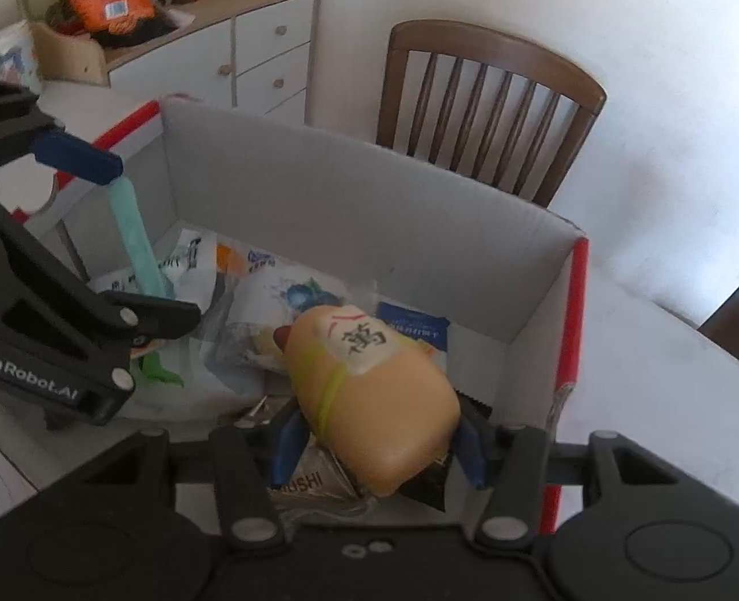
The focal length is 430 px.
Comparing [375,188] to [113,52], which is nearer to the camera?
[375,188]

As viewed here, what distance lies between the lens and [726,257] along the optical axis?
800 millimetres

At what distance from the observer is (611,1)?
569mm

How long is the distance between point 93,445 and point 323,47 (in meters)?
1.017

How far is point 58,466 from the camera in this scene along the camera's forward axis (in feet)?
0.610

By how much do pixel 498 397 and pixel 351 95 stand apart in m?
0.961

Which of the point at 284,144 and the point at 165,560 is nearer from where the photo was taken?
the point at 165,560

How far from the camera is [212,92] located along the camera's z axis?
0.694 meters

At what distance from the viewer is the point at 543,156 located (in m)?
0.853

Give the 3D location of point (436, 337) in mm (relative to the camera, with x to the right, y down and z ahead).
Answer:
(38, 21, 242)

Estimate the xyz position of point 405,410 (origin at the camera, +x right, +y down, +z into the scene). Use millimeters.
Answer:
(10, 30, 112)

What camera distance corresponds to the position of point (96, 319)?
107mm

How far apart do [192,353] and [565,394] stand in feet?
0.565

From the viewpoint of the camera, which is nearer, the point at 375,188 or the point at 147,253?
the point at 147,253

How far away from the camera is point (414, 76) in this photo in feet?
2.653

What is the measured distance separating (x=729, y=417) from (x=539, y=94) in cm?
73.4

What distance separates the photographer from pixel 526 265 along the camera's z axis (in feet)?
0.734

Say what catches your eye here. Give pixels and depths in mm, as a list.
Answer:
- white drawer cabinet (254,48): 730 mm
- box (367,191): 231 mm
- white table (676,374): 285 mm
